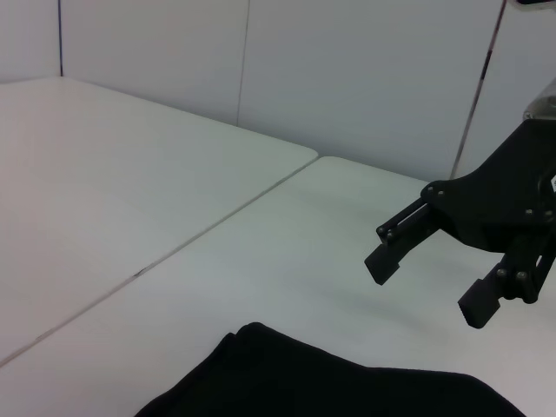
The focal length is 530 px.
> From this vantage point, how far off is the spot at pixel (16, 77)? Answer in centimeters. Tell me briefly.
Roughly 94.6 cm from the viewpoint.
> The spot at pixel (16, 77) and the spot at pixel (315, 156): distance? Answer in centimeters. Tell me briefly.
Close to 55.6 cm.
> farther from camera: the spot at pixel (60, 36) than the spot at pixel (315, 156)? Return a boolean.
True
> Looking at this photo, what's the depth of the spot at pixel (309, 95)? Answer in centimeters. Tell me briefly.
Its depth is about 84.6 cm.
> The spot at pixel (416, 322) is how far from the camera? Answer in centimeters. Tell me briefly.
47.3 cm, roughly.
